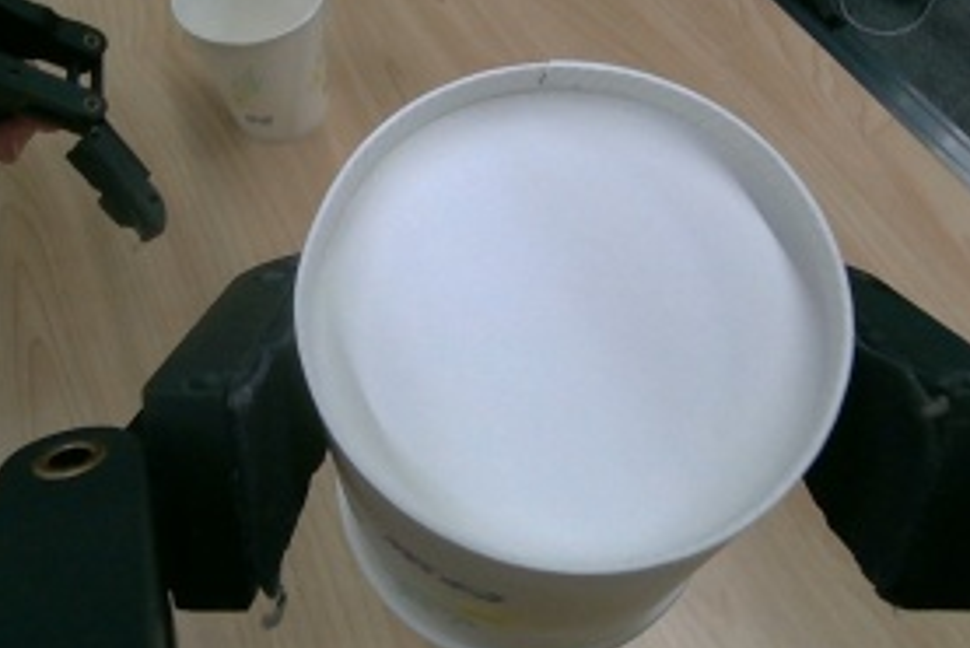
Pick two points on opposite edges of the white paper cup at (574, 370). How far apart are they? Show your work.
Physical size ≈ 5.6 cm
Edge pixels: (362, 148), (735, 538)
Apparent size = √((735 - 362)² + (538 - 148)²) = 540 px
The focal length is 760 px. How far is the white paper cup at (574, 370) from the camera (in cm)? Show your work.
Distance = focal length · physical size / apparent size = 760 · 5.6 / 540 = 7.9 cm
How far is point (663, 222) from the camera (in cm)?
8.7
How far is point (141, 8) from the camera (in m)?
0.483
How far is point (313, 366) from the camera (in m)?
0.076
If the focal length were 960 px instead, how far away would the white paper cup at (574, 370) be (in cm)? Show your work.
Distance = focal length · physical size / apparent size = 960 · 5.6 / 540 = 10.0 cm
